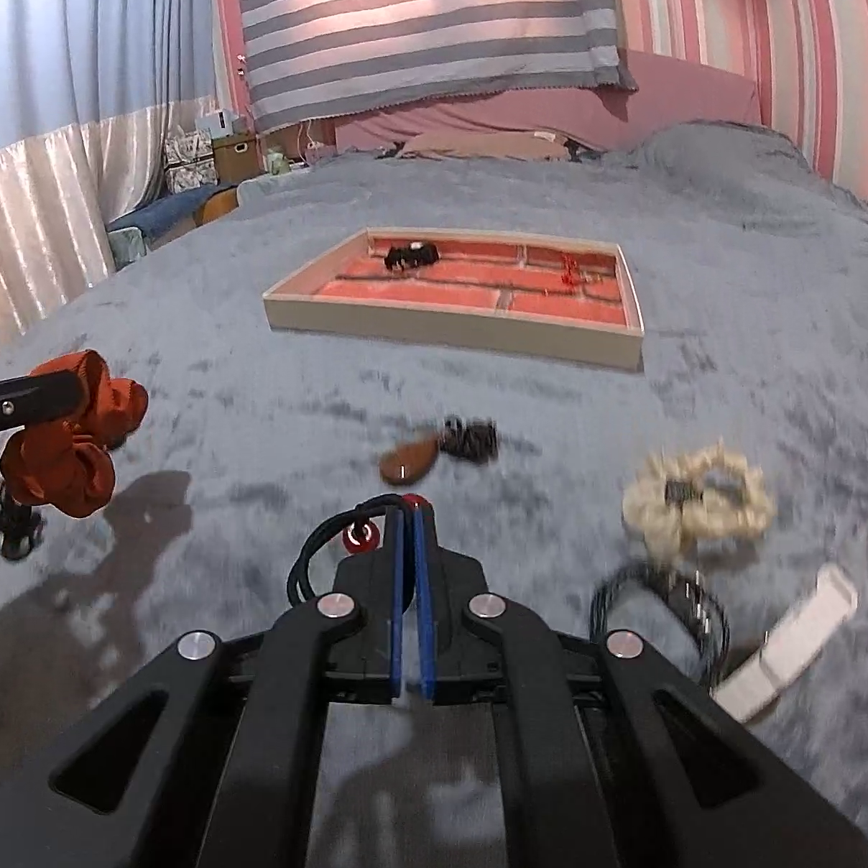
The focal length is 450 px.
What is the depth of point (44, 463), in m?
0.149
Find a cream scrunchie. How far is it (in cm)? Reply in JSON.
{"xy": [672, 528], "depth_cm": 18.3}
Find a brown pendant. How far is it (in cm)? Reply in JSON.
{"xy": [404, 466], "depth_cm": 23.8}
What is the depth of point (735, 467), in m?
0.191
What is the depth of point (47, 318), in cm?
57.1
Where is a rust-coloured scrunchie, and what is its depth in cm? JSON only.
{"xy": [57, 463], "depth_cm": 15.3}
